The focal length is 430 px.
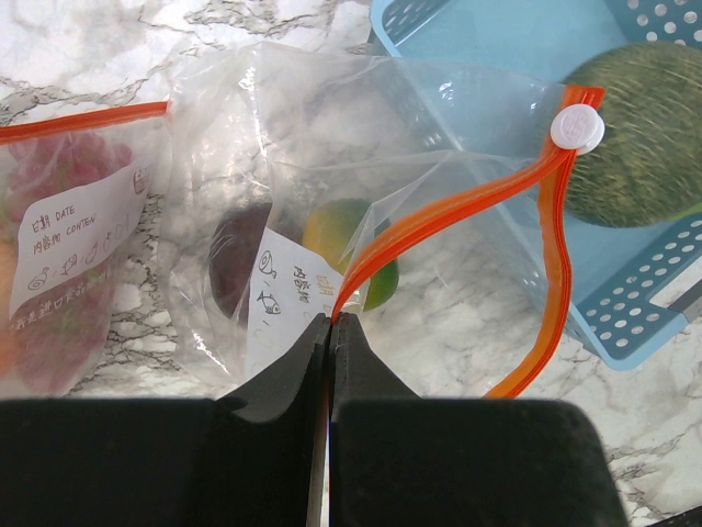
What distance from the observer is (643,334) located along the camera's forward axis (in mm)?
298

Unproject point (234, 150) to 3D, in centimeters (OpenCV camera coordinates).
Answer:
(-9.1, -8.8, 32.1)

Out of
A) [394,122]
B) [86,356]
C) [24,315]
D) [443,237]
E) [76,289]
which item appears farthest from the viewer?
[443,237]

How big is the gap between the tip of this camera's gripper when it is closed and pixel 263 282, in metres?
0.045

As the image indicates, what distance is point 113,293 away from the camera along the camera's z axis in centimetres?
30.1

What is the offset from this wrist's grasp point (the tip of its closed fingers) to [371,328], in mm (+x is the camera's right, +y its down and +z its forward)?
(20, 30, 204)

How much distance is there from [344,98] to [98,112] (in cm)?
16.9

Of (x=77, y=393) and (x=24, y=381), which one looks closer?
(x=24, y=381)

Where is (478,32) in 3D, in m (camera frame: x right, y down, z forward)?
(0.097, -0.185, 0.333)

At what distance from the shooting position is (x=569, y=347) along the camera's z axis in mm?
381

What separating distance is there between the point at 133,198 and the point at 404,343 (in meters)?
0.230

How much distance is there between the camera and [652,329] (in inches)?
11.69

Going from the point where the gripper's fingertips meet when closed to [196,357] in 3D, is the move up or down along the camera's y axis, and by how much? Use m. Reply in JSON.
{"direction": "down", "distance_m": 0.051}

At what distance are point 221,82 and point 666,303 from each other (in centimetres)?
42.2

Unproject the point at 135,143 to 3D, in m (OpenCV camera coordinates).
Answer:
(-0.151, -0.086, 0.293)

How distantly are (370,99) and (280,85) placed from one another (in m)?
0.068

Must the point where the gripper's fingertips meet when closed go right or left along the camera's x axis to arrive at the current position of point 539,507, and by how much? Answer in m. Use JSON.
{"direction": "right", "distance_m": 0.019}

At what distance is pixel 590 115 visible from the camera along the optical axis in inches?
5.44

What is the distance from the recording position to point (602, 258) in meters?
0.366

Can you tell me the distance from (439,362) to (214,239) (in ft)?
0.685

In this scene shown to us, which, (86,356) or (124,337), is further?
(124,337)

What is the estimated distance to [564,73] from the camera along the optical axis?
34.6 centimetres

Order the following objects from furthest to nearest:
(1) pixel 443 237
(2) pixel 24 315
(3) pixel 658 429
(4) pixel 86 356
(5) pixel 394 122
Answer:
(3) pixel 658 429 > (1) pixel 443 237 > (5) pixel 394 122 > (4) pixel 86 356 > (2) pixel 24 315

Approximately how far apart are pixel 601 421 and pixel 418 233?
14.39 inches

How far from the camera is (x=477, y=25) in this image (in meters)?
0.332

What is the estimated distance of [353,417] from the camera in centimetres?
3.3
